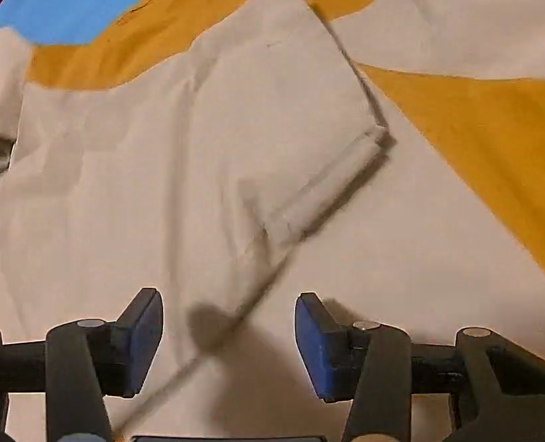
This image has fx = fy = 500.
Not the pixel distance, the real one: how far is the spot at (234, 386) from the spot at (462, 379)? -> 11 centimeters
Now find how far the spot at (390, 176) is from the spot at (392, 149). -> 1 centimeter
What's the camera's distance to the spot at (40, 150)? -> 28 centimeters
